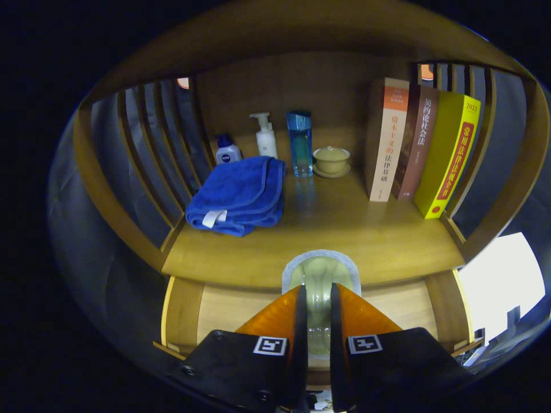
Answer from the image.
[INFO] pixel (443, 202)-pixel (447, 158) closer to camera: Pixel (447, 158)
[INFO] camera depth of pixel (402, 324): 22.9 centimeters
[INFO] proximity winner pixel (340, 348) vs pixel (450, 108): Pixel (340, 348)
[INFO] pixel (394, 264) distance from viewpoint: 22.9 centimeters
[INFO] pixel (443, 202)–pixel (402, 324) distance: 29.2 centimeters
